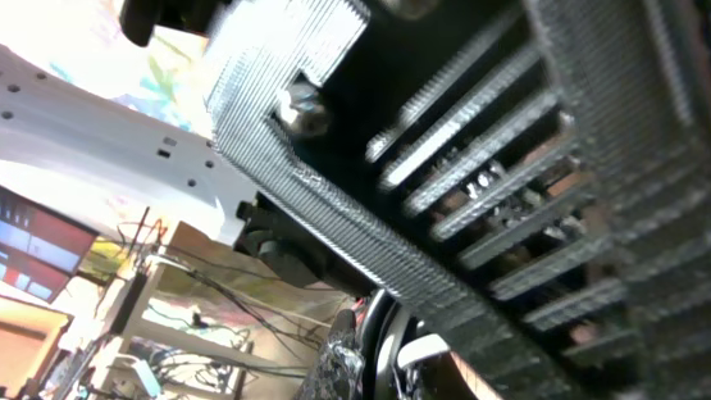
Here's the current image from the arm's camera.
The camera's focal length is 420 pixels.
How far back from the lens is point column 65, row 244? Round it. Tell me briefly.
The camera is separated from point column 65, row 244 by 4 ft.

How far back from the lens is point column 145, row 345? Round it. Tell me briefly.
The camera is separated from point column 145, row 345 by 4 ft.

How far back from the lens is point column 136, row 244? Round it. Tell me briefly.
The camera is separated from point column 136, row 244 by 5 ft.

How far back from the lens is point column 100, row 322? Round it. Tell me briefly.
The camera is separated from point column 100, row 322 by 4 ft.

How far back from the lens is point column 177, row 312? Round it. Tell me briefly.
The camera is separated from point column 177, row 312 by 5 ft.

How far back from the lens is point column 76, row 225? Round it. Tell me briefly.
The camera is separated from point column 76, row 225 by 4 ft.

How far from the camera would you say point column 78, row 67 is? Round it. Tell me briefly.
The camera is separated from point column 78, row 67 by 3 ft.

